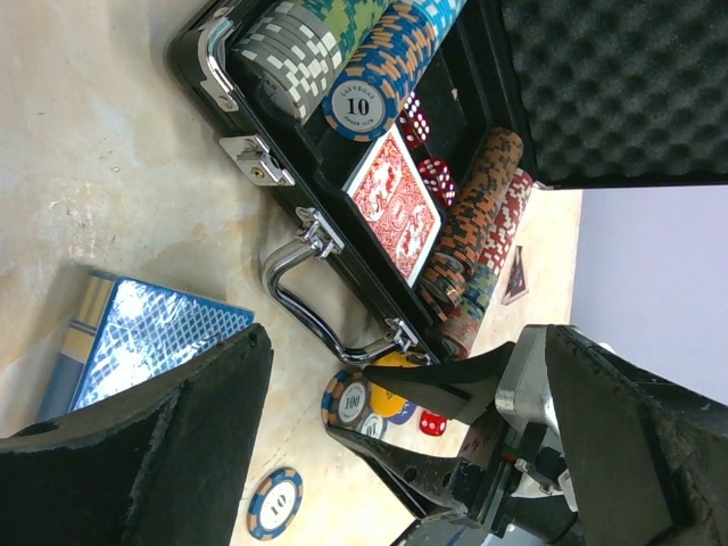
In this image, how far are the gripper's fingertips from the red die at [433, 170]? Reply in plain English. The gap from the gripper tips to the red die at [433, 170] is around 20.6 centimetres.
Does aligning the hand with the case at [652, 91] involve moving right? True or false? True
